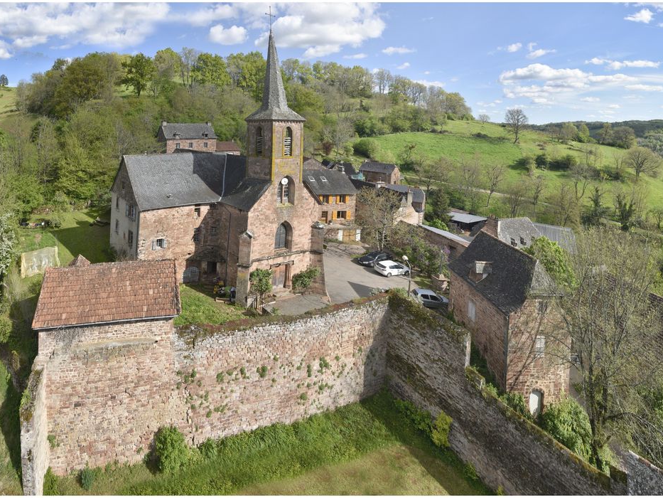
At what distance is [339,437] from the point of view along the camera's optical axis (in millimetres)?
18732

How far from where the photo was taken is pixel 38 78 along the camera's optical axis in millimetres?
78805

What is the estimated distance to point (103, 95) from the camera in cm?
7688

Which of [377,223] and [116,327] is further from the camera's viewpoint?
[377,223]

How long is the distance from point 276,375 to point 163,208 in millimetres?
16064

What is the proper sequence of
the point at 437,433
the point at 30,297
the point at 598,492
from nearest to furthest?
the point at 598,492
the point at 437,433
the point at 30,297

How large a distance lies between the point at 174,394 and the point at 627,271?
18306mm

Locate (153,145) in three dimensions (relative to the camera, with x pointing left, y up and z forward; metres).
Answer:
(24.09, 14.08, 65.29)

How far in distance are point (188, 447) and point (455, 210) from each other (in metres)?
57.5

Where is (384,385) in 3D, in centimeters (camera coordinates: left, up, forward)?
(-242, -625, 2127)

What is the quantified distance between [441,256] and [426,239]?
4468 mm

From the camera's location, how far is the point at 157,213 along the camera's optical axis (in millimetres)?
29781

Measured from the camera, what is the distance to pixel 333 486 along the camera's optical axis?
54.3ft

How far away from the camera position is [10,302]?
2288 cm

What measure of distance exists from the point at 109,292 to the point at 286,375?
7.08 meters

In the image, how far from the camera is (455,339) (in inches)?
698

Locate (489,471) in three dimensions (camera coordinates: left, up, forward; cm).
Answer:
(-564, -789, 1630)

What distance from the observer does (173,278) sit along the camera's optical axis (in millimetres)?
16976

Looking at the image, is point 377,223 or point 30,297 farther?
point 377,223

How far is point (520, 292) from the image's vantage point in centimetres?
2010

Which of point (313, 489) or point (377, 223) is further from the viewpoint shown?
point (377, 223)

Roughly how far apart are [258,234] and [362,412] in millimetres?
13617

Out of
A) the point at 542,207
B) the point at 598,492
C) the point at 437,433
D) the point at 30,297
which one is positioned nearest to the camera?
the point at 598,492
